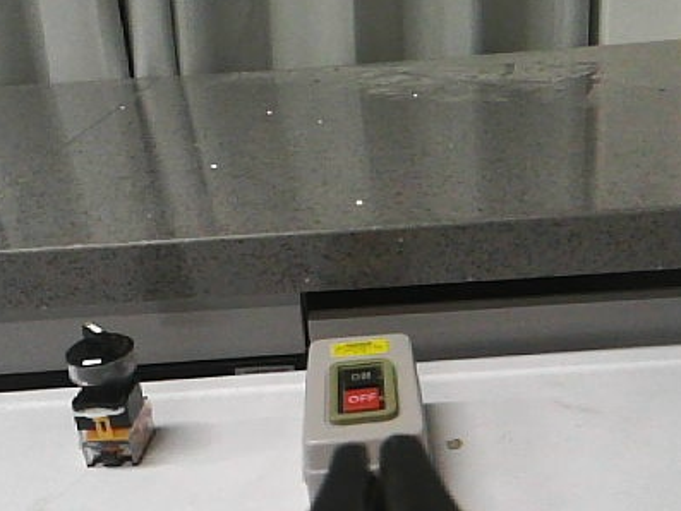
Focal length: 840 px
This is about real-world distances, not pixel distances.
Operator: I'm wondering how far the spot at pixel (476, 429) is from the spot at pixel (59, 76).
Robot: roughly 84.6 cm
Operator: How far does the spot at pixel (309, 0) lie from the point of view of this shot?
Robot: 110.2 cm, roughly.
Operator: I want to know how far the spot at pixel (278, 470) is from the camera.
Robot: Around 44.5 cm.
